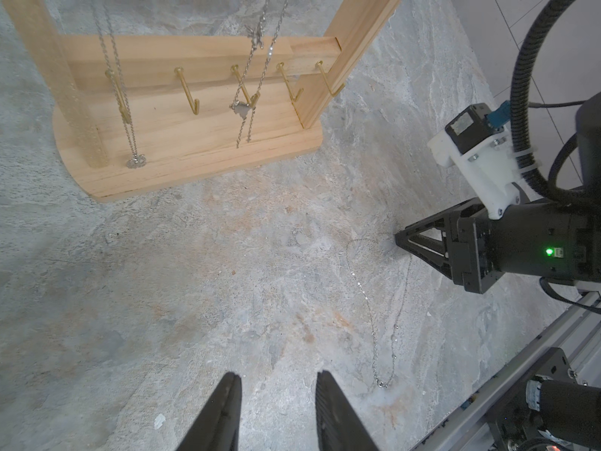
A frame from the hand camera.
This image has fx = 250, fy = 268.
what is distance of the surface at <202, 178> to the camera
22.9 centimetres
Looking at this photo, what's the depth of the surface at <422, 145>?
40.6 centimetres
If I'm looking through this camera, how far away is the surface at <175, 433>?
17.0 centimetres
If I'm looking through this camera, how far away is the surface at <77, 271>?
16.9 centimetres
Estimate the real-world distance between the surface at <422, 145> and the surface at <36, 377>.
48.5 centimetres
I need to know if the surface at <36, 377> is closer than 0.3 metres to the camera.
yep
